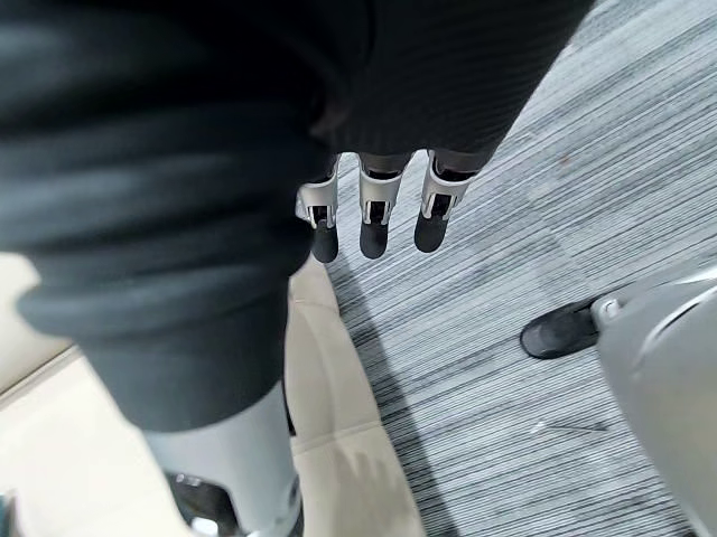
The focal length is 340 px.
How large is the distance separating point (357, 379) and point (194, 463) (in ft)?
1.593

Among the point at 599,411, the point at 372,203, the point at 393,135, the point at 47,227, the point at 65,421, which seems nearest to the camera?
the point at 47,227

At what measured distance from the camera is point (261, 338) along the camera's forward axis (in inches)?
2.42

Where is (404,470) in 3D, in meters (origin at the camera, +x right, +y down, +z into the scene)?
(0.091, 0.322, 0.577)

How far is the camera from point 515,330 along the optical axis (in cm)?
54.1

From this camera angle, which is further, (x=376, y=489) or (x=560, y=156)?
(x=560, y=156)

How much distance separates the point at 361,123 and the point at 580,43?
747mm

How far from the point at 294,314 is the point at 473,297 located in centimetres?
31.2

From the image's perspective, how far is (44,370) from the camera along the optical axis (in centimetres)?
34.5

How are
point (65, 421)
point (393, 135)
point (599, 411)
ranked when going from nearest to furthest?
point (393, 135)
point (65, 421)
point (599, 411)

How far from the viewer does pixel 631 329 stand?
0.208m

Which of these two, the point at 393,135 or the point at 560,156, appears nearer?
the point at 393,135

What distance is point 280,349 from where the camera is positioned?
2.67 inches

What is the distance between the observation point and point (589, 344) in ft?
1.573

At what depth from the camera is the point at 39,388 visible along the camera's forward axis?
36.3cm

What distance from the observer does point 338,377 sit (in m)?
0.476

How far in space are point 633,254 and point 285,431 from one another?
601 millimetres

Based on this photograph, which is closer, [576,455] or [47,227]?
[47,227]

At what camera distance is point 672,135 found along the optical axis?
0.499 metres

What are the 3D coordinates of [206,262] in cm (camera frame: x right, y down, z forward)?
(-2.2, -0.3, 5.1)

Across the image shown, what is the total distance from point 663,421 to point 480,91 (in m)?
0.192

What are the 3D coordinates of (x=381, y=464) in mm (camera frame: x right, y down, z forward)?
(41, 252, 465)

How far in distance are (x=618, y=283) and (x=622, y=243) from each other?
0.200ft
